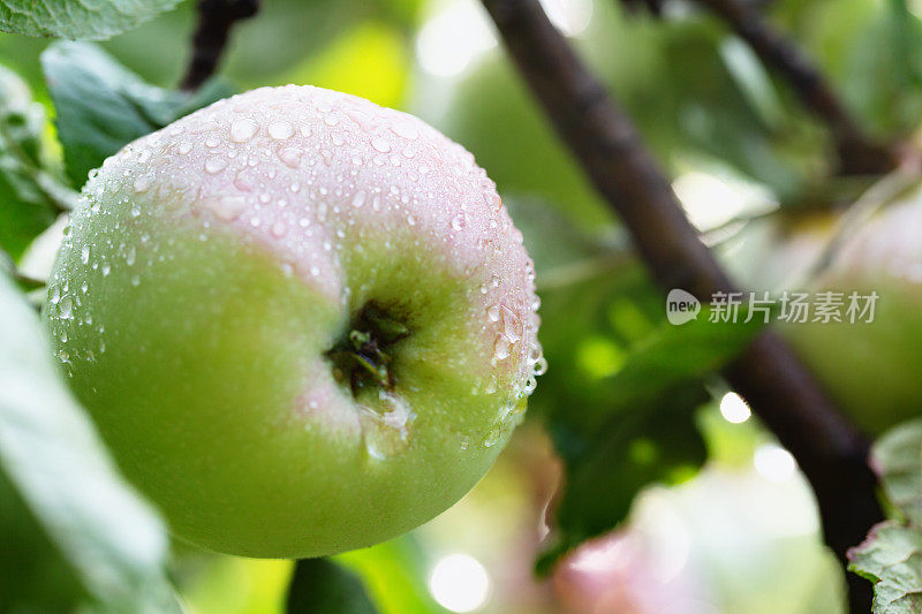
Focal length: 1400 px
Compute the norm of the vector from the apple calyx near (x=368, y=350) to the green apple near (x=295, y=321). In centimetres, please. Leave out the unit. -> 1.8
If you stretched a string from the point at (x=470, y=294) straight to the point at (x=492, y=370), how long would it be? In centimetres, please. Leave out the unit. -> 1.2
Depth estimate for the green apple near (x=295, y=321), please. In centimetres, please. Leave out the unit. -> 19.1
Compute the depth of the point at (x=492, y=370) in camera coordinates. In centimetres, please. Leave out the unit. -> 20.5
